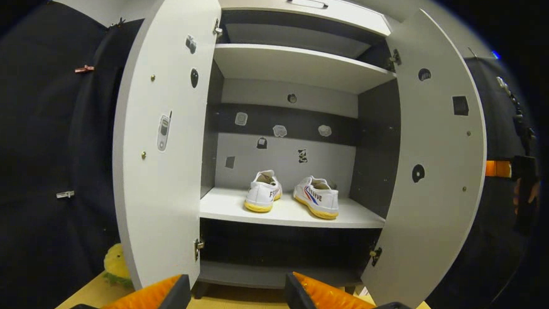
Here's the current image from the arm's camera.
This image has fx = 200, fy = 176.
[request] Distance of the surface at column 93, row 183 from the lens?
[reply] 0.609 m
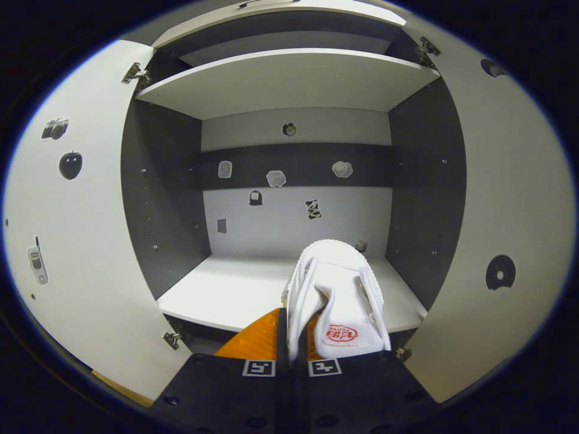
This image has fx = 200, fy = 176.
[request] Distance of the surface at column 306, row 194 from the lens?
[reply] 0.461 m
